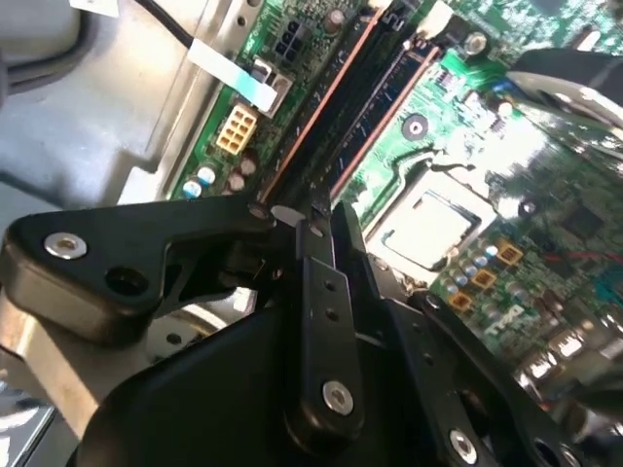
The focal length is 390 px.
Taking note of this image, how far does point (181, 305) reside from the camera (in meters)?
0.10

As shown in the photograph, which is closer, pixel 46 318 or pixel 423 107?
pixel 46 318

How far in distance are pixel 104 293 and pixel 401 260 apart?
162 mm

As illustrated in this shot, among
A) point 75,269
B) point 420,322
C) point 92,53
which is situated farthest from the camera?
point 92,53

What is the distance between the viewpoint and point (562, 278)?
0.708 ft

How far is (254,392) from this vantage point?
0.07 metres

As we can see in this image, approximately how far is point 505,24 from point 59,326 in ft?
0.59

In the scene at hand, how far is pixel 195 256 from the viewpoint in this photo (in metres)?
0.09

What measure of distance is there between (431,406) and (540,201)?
0.527 ft

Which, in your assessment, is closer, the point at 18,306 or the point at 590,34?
the point at 18,306

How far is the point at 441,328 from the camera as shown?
0.11 meters

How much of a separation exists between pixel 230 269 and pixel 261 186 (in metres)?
0.07

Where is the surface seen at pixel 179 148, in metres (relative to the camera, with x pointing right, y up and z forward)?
(-0.064, 0.041, 0.186)

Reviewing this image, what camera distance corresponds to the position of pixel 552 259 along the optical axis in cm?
20.9

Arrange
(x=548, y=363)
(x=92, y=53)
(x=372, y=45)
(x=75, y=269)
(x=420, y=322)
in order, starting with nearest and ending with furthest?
(x=75, y=269) → (x=420, y=322) → (x=372, y=45) → (x=92, y=53) → (x=548, y=363)

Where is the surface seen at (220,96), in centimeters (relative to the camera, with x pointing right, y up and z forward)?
(-3.8, 5.8, 16.4)

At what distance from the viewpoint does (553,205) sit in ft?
0.63

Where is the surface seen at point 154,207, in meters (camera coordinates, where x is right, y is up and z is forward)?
(-0.037, 0.006, 0.091)

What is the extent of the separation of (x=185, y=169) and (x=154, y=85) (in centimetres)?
4.2

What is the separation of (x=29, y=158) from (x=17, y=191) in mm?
18

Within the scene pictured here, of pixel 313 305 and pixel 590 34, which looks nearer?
pixel 313 305

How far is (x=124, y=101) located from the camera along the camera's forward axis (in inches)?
7.11

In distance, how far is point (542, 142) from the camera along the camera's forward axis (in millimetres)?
176
